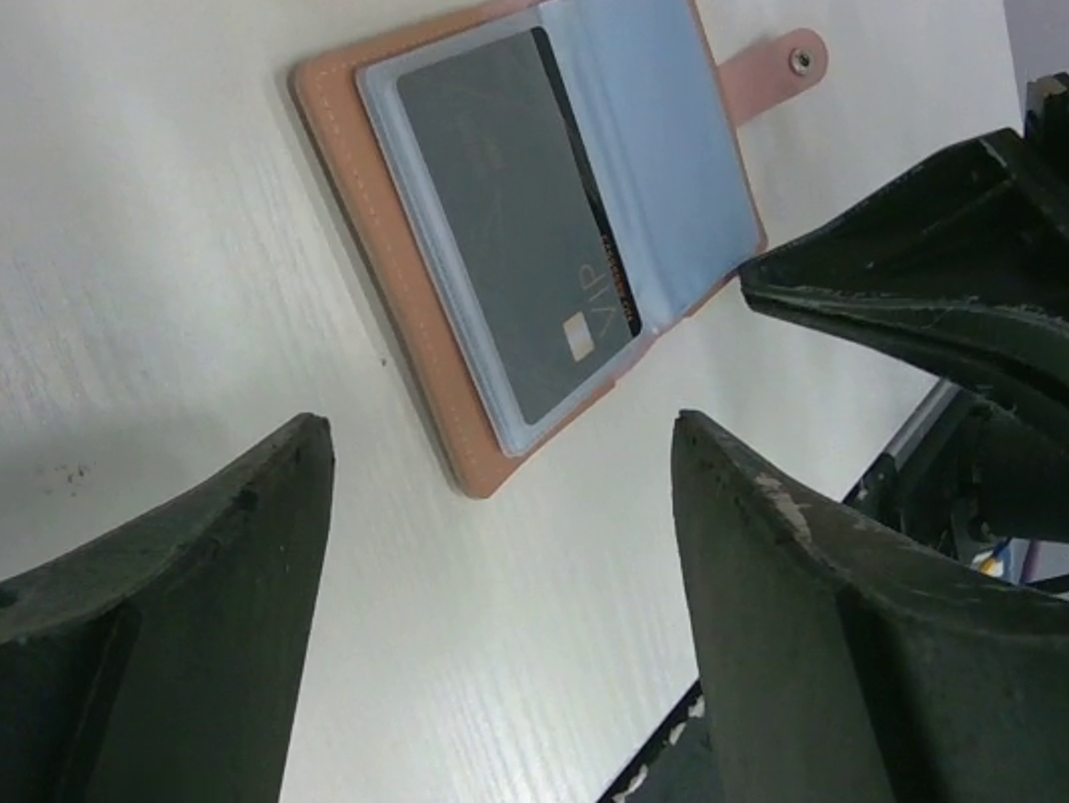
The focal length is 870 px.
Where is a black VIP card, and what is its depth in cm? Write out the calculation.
Position in the image: (493, 127)
Edge pixels: (468, 52), (584, 381)
Size in the image = √((584 − 468)² + (381 − 52)²) = 349 px
Physical size ≈ 8.5 cm
Distance from the camera = focal length × physical size / size in the image = 870 × 8.5 / 349 = 21.2 cm
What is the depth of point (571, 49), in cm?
22.7
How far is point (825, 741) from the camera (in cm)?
7.7
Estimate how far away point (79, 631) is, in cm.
6.3
